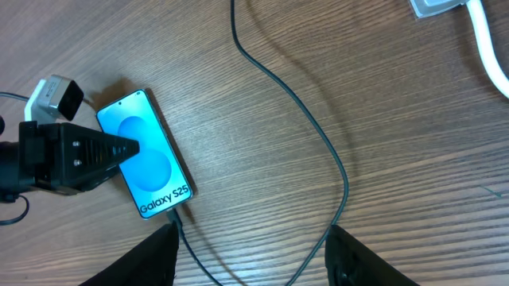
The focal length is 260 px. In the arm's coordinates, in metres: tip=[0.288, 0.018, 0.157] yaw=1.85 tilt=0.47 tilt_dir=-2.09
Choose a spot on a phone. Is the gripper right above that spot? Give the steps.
Phone: at (154, 177)
Spot straight below the gripper: (310, 162)
Offset right in the image ~ -0.179 m
Offset up in the image ~ -0.029 m
Image right, in the arm's axes = (cos(yaw), sin(yaw)) = (cos(1.85), sin(1.85)) = (-0.276, 0.961)
Image up, in the arm's axes = (-sin(yaw), cos(yaw)) = (-0.961, -0.276)
Move = offset right * image right + offset up * image up = -0.179 * (-0.276, 0.961) + (-0.029) * (-0.961, -0.276) = (0.077, -0.164) m
Target = tip + move = (0.288, 0.018) + (0.077, -0.164) = (0.365, -0.146) m
Distance to move = sqrt(0.077**2 + (-0.164)**2) = 0.181 m
Lined up (within 0.02 m)? 0.181 >= 0.02, so no
